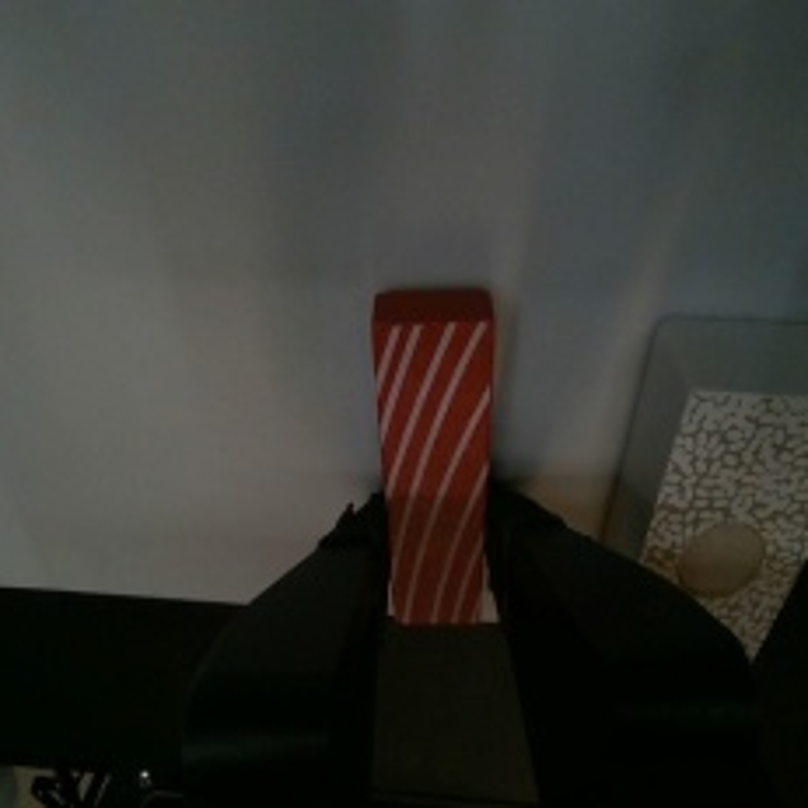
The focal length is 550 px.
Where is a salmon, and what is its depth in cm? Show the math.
Position in the image: (438, 438)
Edge pixels: (383, 456), (487, 456)
Size in the image = 487 − 383 = 104 px
True size ≈ 2.3 cm
Depth = focal length × true size / size in the image = 550 × 2.3 / 104 = 12.2 cm
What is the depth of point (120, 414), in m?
0.143
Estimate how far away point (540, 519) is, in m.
0.116
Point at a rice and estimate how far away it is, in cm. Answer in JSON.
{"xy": [743, 484], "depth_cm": 11.1}
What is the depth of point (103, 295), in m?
0.128
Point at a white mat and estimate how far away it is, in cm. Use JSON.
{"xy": [274, 211], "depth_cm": 11.4}
